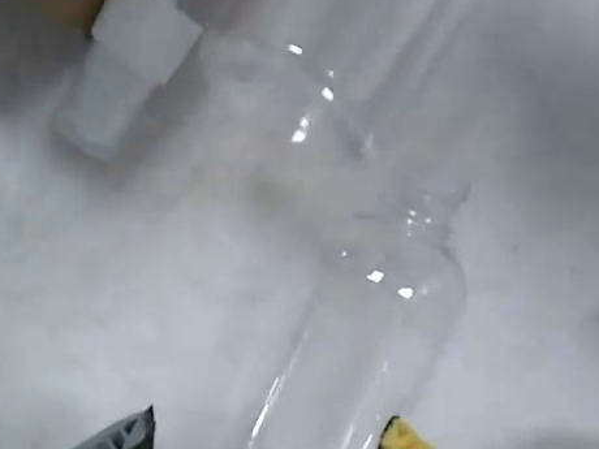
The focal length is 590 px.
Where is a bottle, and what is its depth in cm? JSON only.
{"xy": [387, 299], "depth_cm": 16.8}
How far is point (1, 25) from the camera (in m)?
0.154
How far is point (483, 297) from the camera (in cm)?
16.4
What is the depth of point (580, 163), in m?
0.148
